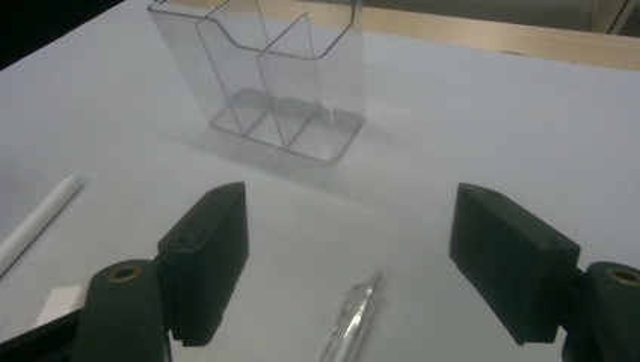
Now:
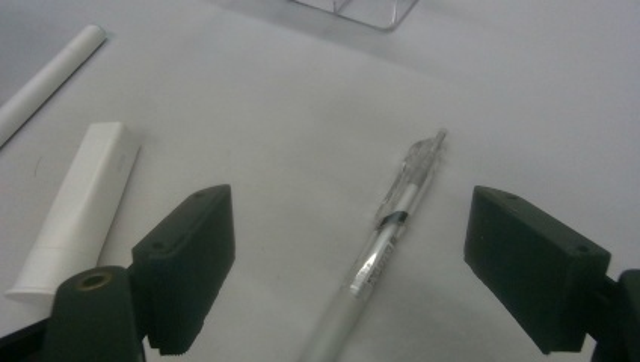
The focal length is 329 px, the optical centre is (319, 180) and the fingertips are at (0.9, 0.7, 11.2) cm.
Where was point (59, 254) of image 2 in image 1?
out of view
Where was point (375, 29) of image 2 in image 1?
[320, 162]
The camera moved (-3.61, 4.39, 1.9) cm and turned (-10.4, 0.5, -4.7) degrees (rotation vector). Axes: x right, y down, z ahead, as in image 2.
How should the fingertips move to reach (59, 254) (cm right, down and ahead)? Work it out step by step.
Match in image 1: out of view, so can't triangulate
Estimated depth ≈ 13.2 cm
Right of the camera = (x - centre x) * depth / focal length = (59 - 319) * 13.2 / 329 = -10.4 cm
Down from the camera = (y - centre y) * depth / focal length = (254 - 180) * 13.2 / 329 = 3.0 cm
From the fingertips = (right, down, depth) - fingertips = (-10.4, 3.0, 13.2) - (0.9, 0.7, 11.2) = (-11.3, 2.3, 2.0) cm
Between the fingers? no
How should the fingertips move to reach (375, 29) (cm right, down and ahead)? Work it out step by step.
Match in image 1: (320, 162)
Lens distortion: small
With the camera's turn undone = (320, 162) rotated by (10.4, -0.5, 4.7) degrees = (321, 101)
Disparity in y = 101 - 29 = 72 px
Pixels from centre = 101 - 180 = -79 px
Depth = (focal length * move down - pixels from centre * move ahead) / disparity = (329 * 4.39 - (-79) * 1.9) / 72 = (1444.31 - (-150.1)) / 72 = 1594.41 / 72 = 22.1 cm
Right of the camera ≈ 3.8 cm
Down from the camera ≈ -10.3 cm
From the fingertips = (right, down, depth) - fingertips = (3.8, -10.3, 22.1) - (0.9, 0.7, 11.2) = (2.9, -11.0, 10.9) cm
Between the fingers? no
